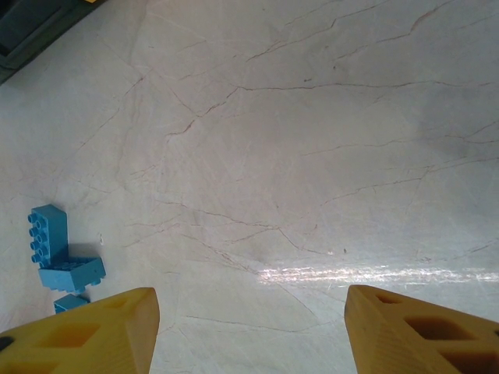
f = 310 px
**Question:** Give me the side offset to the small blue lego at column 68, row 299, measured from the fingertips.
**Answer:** 192 millimeters to the left

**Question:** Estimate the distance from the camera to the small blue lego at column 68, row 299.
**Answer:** 325 millimeters

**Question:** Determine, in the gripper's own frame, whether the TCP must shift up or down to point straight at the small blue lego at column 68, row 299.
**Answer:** down

